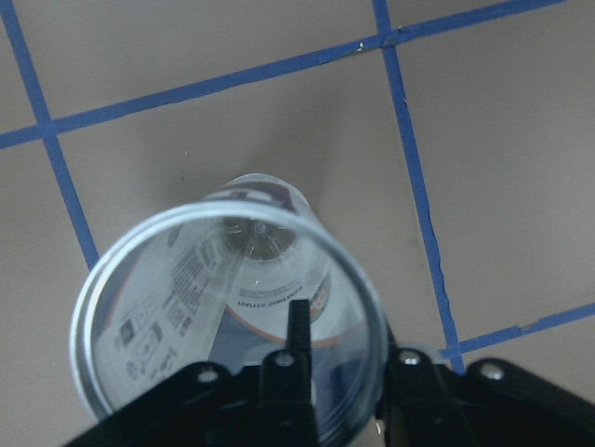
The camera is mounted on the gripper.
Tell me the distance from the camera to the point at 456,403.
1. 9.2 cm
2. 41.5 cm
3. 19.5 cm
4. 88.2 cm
1
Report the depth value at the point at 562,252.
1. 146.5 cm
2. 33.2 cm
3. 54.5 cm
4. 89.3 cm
2
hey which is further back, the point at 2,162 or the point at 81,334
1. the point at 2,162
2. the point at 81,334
1
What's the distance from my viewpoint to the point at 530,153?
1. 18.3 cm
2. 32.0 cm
2
